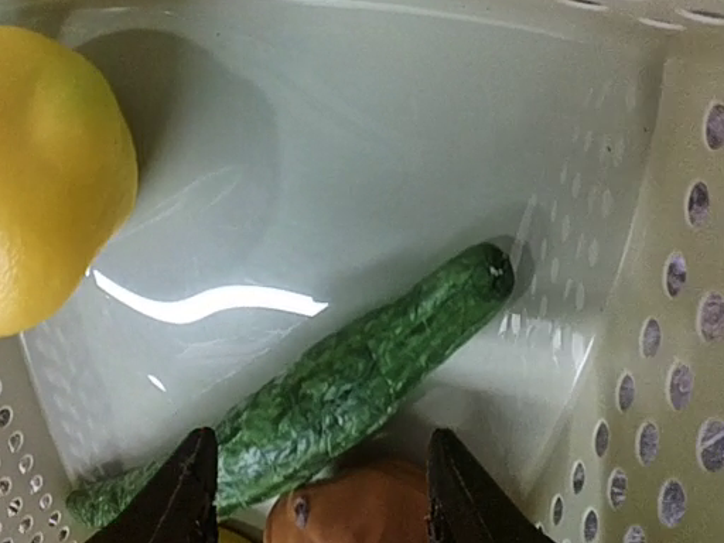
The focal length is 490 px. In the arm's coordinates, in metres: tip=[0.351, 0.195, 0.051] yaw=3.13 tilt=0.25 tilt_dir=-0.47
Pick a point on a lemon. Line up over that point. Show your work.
Lemon: at (12, 174)
Where the gripper would land: (334, 417)
Error right in the picture ≈ -0.052 m
Error up in the picture ≈ 0.062 m
Picture right, in the arm's axes = (cos(yaw), sin(yaw)) = (cos(3.13), sin(3.13)) = (-1.000, 0.012)
Picture up, in the arm's axes = (-sin(yaw), cos(yaw)) = (-0.012, -1.000)
Move = error right × picture right + error up × picture up = -0.052 × (-1.000, 0.012) + 0.062 × (-0.012, -1.000) = (0.051, -0.063) m
Goal = tip + move = (0.351, 0.195) + (0.051, -0.063) = (0.402, 0.132) m
Distance to move = √(0.051² + (-0.063)²) = 0.081 m
Already lined up (within 0.02 m)? 0.081 ≥ 0.02, so no
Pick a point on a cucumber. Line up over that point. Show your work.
Cucumber: at (348, 383)
Where the gripper would land: (334, 417)
Error right in the picture ≈ 0.002 m
Error up in the picture ≈ 0.009 m
Picture right, in the arm's axes = (cos(yaw), sin(yaw)) = (cos(3.13), sin(3.13)) = (-1.000, 0.012)
Picture up, in the arm's axes = (-sin(yaw), cos(yaw)) = (-0.012, -1.000)
Move = error right × picture right + error up × picture up = 0.002 × (-1.000, 0.012) + 0.009 × (-0.012, -1.000) = (-0.002, -0.009) m
Goal = tip + move = (0.351, 0.195) + (-0.002, -0.009) = (0.349, 0.186) m
Distance to move = √((-0.002)² + (-0.009)²) = 0.009 m
Already lined up (within 0.02 m)? 0.009 < 0.02, so yes
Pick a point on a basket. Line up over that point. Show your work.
Basket: at (526, 58)
Where the gripper would land: (334, 417)
Error right in the picture ≈ 0.035 m
Error up in the picture ≈ 0.079 m
Picture right, in the arm's axes = (cos(yaw), sin(yaw)) = (cos(3.13), sin(3.13)) = (-1.000, 0.012)
Picture up, in the arm's axes = (-sin(yaw), cos(yaw)) = (-0.012, -1.000)
Move = error right × picture right + error up × picture up = 0.035 × (-1.000, 0.012) + 0.079 × (-0.012, -1.000) = (-0.036, -0.079) m
Goal = tip + move = (0.351, 0.195) + (-0.036, -0.079) = (0.315, 0.116) m
Distance to move = √((-0.036)² + (-0.079)²) = 0.087 m
Already lined up (within 0.02 m)? 0.087 ≥ 0.02, so no
